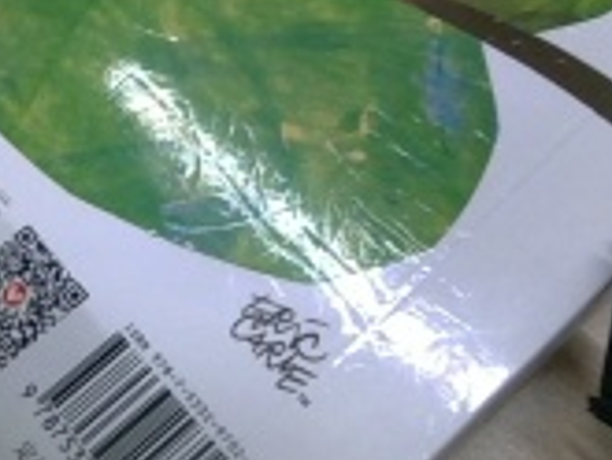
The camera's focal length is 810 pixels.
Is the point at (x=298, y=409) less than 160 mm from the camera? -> Yes.
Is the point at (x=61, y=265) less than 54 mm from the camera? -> No.
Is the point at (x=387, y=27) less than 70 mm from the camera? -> No.
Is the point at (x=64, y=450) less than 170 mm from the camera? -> Yes.
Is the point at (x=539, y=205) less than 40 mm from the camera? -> No.
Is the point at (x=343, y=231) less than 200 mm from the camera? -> Yes.
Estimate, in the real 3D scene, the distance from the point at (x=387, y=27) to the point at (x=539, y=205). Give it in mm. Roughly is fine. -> 39
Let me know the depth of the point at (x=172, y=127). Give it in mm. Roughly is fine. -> 114
